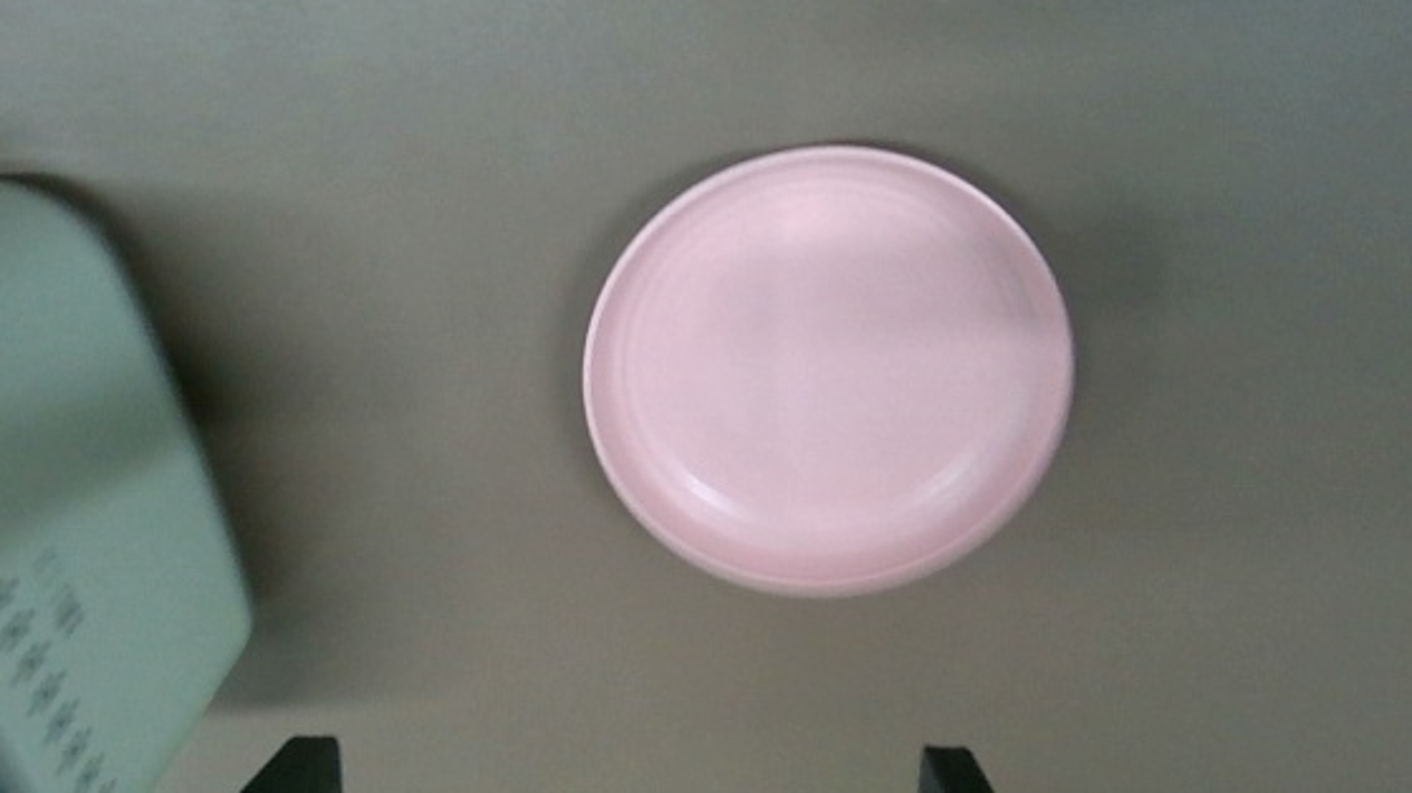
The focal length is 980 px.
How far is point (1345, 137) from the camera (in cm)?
36.9
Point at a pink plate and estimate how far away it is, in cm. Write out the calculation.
Position in the image: (829, 352)
Edge pixels: (584, 371), (1072, 371)
Span in the image = 1072 − 584 = 488 px
True span ≈ 20.2 cm
Depth = focal length × true span ÷ span in the image = 980 × 20.2 ÷ 488 = 40.6 cm
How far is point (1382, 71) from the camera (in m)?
0.358
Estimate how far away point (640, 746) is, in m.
0.521
